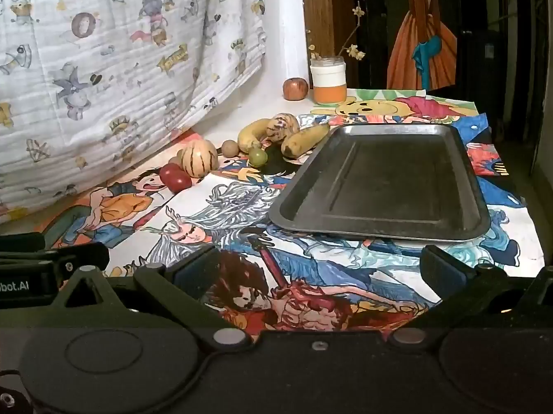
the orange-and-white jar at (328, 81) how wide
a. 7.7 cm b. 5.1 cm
a. 7.7 cm
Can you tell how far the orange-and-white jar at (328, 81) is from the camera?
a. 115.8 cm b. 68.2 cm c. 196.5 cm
b. 68.2 cm
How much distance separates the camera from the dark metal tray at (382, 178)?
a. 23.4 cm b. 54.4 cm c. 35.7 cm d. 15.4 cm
c. 35.7 cm
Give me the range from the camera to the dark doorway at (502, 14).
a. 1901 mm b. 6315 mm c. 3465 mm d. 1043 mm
a. 1901 mm
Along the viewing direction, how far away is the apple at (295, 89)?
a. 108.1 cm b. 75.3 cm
b. 75.3 cm
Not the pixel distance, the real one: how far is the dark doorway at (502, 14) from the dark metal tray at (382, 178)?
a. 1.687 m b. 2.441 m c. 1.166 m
b. 2.441 m
